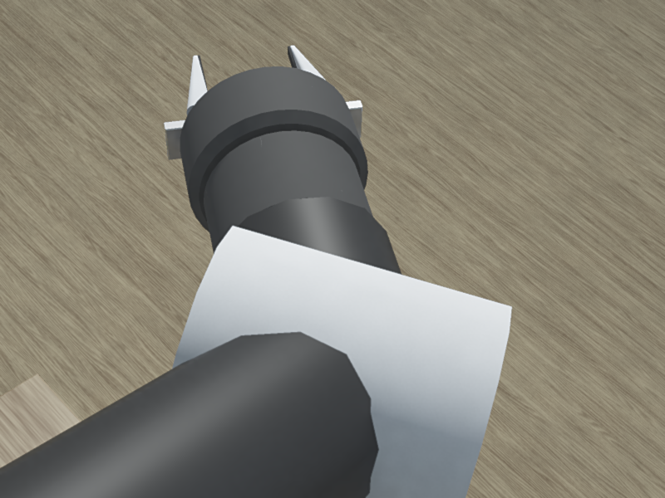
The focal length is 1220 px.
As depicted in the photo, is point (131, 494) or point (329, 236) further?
point (329, 236)

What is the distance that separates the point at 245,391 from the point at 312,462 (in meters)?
0.031

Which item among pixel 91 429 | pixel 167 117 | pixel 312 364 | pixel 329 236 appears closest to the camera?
pixel 91 429

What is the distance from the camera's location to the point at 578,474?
1866 millimetres

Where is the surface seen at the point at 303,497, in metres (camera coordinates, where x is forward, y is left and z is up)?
(0.377, 0.009, -0.077)

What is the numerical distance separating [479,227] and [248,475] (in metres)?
1.848

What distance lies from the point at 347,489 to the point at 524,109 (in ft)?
6.805

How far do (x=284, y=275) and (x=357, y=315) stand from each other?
0.101ft

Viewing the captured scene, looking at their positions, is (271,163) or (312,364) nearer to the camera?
(312,364)

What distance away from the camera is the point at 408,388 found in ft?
1.368

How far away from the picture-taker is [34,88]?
2.266 metres

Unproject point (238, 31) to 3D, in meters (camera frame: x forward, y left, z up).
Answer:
(2.453, 0.189, 0.438)

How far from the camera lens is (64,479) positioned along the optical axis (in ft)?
1.064

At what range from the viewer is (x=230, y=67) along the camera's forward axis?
2378 millimetres

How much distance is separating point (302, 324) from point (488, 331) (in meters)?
0.066

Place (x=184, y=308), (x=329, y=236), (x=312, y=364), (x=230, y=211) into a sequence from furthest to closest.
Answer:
(x=184, y=308)
(x=230, y=211)
(x=329, y=236)
(x=312, y=364)

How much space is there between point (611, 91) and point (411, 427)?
7.133ft

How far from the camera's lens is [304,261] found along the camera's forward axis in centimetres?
44.7

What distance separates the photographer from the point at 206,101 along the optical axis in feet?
1.803

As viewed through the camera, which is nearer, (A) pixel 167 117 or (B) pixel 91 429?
(B) pixel 91 429

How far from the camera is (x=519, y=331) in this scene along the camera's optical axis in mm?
2036

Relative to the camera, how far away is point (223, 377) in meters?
0.386

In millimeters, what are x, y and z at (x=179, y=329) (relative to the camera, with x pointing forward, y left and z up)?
(1946, 245, -128)
